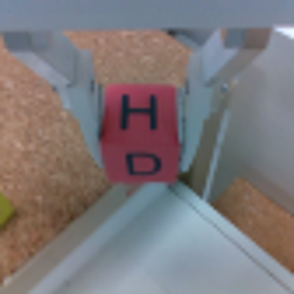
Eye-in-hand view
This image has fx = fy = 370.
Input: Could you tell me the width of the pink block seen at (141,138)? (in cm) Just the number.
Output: 3.5
